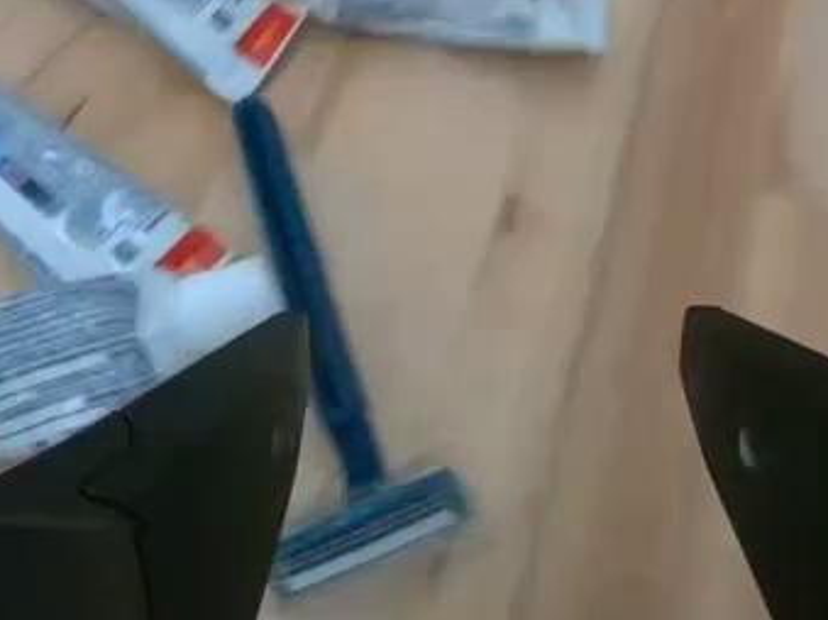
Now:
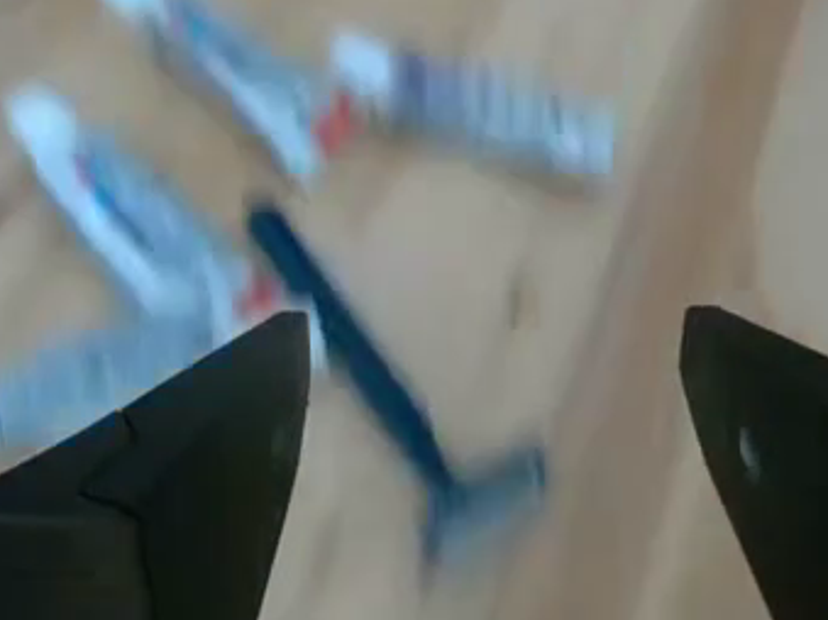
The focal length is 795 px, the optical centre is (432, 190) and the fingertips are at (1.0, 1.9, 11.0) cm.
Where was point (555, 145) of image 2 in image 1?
[536, 22]
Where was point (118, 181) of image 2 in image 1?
[10, 134]
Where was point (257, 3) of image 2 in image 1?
out of view
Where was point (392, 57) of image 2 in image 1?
out of view
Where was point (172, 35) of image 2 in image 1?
out of view
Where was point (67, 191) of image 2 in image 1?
out of view
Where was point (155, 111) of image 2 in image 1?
[48, 42]
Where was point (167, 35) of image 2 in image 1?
out of view
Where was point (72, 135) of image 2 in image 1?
out of view
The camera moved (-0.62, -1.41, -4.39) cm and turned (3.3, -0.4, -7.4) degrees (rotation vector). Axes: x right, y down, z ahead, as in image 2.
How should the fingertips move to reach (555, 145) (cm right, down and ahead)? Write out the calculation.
Same point in image 1: (536, 22)
Lens distortion: small
Corrected for the turn = (536, 22) rotated by (-3.3, 0.4, 7.4) degrees = (558, 84)
Disparity in y = 84 - 145 = -61 px
Pixels from centre = 84 - 190 = -106 px
Depth = (focal length * move down - pixels from centre * move ahead) / disparity = (795 * (-1.41) - (-106) * (-4.39)) / (-61) = (-1120.95 - 465.34) / (-61) = -1586.29 / (-61) = 26.0 cm
Right of the camera = (x - centre x) * depth / focal length = (555 - 432) * 26.0 / 795 = 4.0 cm
Down from the camera = (y - centre y) * depth / focal length = (145 - 190) * 26.0 / 795 = -1.5 cm
Offset = (right, down, depth) - fingertips = (4.0, -1.5, 26.0) - (1.0, 1.9, 11.0) = (3.0, -3.4, 15.0) cm
Between the fingers? no
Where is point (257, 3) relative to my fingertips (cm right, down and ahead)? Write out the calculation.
Same point in image 1: out of view, so can't triangulate
Depth by eye: about 29.8 cm
Right of the camera = (x - centre x) * depth / focal length = (257 - 432) * 29.8 / 795 = -6.6 cm
Down from the camera = (y - centre y) * depth / focal length = (3 - 190) * 29.8 / 795 = -7.0 cm
Offset = (right, down, depth) - fingertips = (-6.6, -7.0, 29.8) - (1.0, 1.9, 11.0) = (-7.6, -8.9, 18.8) cm
Between the fingers? no
